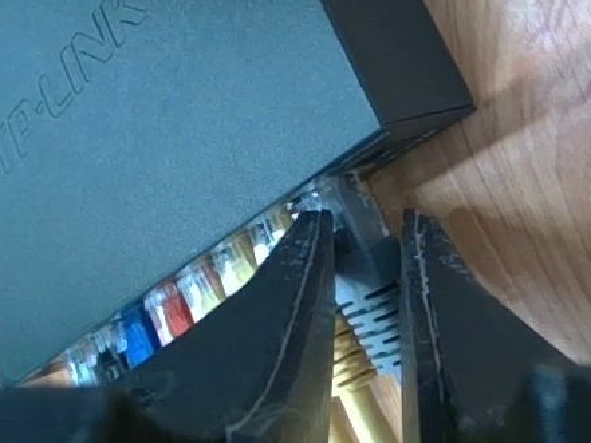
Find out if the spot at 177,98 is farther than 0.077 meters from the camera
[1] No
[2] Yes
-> [2]
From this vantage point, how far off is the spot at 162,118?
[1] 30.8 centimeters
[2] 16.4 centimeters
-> [2]
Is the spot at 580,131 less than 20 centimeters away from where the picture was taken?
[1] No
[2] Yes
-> [2]
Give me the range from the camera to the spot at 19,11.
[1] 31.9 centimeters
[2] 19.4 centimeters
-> [2]
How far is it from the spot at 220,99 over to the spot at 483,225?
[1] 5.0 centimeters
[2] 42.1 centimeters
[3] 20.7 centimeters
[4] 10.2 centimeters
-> [1]
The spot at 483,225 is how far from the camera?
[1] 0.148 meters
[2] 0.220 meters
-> [1]
